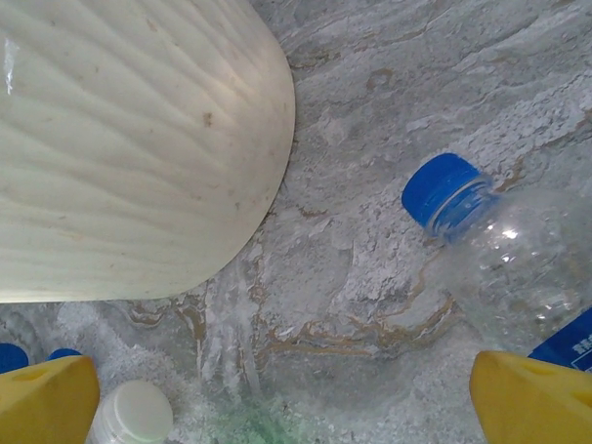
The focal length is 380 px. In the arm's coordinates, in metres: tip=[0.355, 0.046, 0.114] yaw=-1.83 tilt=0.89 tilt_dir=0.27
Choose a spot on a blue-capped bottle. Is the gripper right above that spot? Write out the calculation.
Blue-capped bottle: at (493, 248)
Going straight down, the gripper lands at: (398, 357)
Gap right in the picture: about 0.045 m
Gap up in the picture: about 0.043 m
Picture right, in the arm's axes = (cos(yaw), sin(yaw)) = (cos(-1.83), sin(-1.83)) = (-0.256, -0.967)
Picture up, in the arm's axes = (-sin(yaw), cos(yaw)) = (0.967, -0.256)
Move = gap right * picture right + gap up * picture up = 0.045 * (-0.256, -0.967) + 0.043 * (0.967, -0.256) = (0.030, -0.055) m
Goal = tip + move = (0.355, 0.046) + (0.030, -0.055) = (0.385, -0.009) m
Length of the move = sqrt(0.030^2 + (-0.055)^2) = 0.063 m
Lined up (within 0.02 m)? 0.063 >= 0.02, so no
